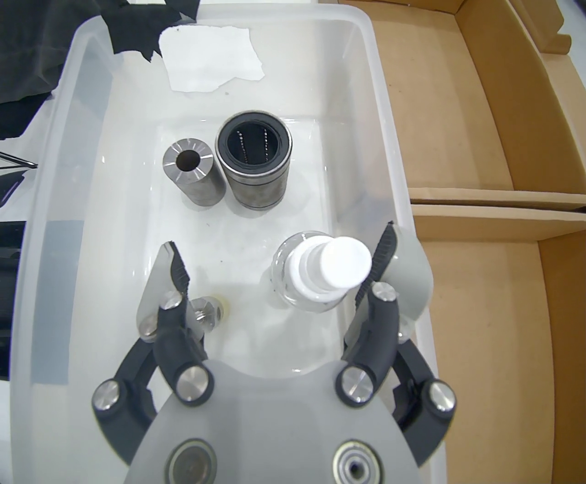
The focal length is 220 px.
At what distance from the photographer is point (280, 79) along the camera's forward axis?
18.7cm

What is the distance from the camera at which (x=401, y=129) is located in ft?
0.762

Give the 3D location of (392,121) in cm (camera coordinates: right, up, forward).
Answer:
(6.2, 6.4, 12.3)

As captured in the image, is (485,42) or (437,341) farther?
(485,42)

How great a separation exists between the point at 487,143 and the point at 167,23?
1.081 ft

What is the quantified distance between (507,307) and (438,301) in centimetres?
7.6

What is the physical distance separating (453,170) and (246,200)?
0.221m

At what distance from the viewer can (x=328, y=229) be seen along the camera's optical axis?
8.18 inches

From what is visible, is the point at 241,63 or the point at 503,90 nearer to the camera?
the point at 241,63

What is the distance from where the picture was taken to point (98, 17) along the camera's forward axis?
0.422 ft

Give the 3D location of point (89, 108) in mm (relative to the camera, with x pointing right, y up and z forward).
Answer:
(-129, 82, 136)

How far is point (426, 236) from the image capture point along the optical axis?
19.1 centimetres

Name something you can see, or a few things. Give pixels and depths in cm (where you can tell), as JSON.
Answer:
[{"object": "small metal fitting", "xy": [208, 314], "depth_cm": 14.6}, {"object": "torn white paper scrap", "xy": [210, 57], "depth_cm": 16.3}, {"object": "white cap", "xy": [327, 270]}, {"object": "clear plastic bin", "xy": [380, 114]}, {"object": "black-lined linear bearing", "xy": [254, 161]}, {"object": "grey steel sleeve", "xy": [192, 171], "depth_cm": 16.1}]

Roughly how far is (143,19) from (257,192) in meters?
0.138

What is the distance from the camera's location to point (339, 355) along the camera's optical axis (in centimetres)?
18.6

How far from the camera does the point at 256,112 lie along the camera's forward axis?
0.150m

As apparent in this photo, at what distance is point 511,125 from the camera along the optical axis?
221 mm

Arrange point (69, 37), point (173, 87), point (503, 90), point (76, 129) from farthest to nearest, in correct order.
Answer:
point (69, 37) > point (503, 90) > point (173, 87) > point (76, 129)
